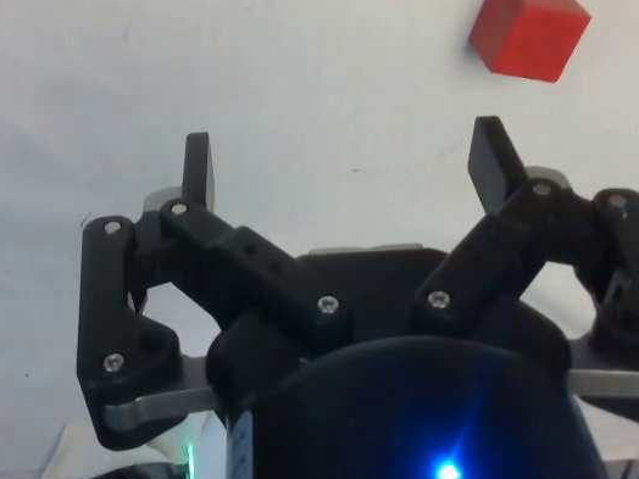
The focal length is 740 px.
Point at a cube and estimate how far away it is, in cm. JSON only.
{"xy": [529, 26], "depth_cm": 46.9}
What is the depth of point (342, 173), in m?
0.599
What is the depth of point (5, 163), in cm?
57.0
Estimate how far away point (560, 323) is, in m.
0.741
